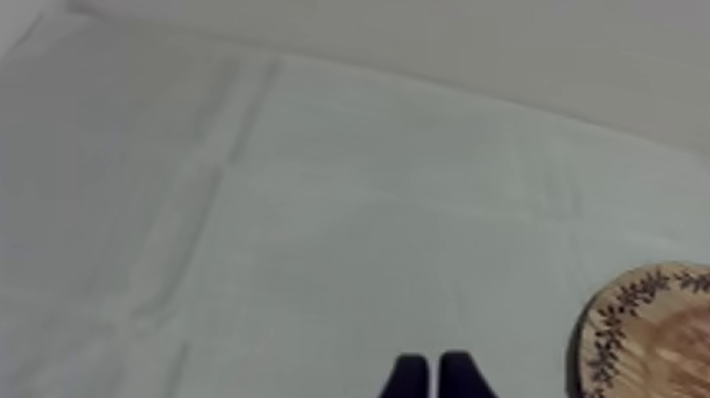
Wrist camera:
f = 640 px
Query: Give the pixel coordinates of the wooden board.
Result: (x=674, y=390)
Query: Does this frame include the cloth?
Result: yes
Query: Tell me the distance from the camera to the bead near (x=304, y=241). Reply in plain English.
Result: This image doesn't seem to have a bead in it.
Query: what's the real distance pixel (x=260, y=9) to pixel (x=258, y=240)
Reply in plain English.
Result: Close to 33.6 centimetres.
